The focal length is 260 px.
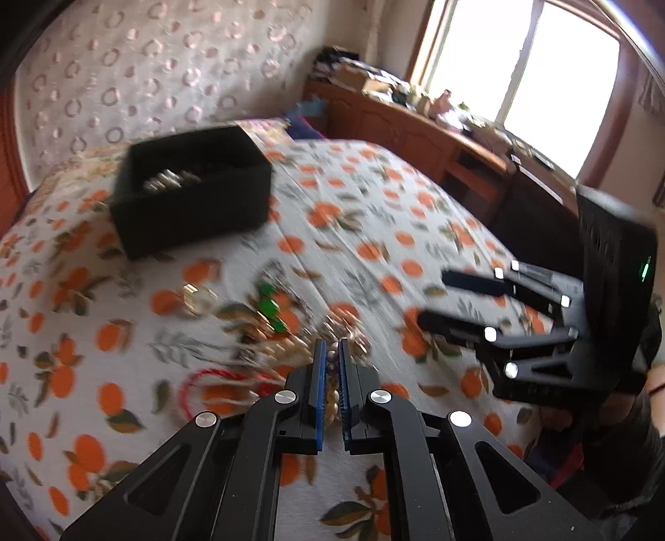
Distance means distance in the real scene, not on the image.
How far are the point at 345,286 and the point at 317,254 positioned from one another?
0.120 ft

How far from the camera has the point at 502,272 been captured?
0.171 meters

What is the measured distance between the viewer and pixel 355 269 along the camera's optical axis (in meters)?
0.205

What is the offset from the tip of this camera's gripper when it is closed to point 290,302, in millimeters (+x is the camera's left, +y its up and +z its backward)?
(28, 22, -41)

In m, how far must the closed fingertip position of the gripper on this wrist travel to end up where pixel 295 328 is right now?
0.038

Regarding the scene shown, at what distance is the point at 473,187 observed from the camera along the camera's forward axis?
3.457ft

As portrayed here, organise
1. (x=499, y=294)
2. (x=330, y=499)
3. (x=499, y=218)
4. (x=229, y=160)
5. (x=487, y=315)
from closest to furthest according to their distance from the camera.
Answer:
(x=330, y=499), (x=499, y=294), (x=487, y=315), (x=229, y=160), (x=499, y=218)

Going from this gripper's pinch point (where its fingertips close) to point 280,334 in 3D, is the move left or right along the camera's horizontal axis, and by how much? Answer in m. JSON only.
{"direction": "left", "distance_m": 0.032}

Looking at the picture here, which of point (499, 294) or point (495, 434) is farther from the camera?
point (499, 294)

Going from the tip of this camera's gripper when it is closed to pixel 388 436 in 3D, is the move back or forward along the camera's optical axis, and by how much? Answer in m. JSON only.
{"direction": "back", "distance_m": 0.069}

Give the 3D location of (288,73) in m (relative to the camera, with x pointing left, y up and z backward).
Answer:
(0.362, 1.729, -1.557)

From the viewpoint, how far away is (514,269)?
179mm

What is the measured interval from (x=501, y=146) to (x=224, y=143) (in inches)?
61.52

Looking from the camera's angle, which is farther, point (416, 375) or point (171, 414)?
point (416, 375)

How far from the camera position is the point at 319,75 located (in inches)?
63.50

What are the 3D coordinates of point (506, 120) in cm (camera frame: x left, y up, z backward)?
(-111.5, 103.7, -109.8)

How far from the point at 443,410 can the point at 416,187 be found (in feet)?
0.996

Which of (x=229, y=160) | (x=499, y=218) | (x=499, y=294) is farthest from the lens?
(x=499, y=218)

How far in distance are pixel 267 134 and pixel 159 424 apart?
127.2 centimetres

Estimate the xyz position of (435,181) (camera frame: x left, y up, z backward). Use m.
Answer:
(-0.555, 0.547, -1.222)

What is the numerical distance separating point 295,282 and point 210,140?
0.629ft

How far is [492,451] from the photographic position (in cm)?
4.6

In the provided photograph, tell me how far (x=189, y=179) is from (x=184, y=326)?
16.0cm

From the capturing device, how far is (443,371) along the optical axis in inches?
6.34

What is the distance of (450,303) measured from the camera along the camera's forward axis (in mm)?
206

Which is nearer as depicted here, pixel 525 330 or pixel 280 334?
pixel 280 334

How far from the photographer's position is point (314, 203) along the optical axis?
25.3cm
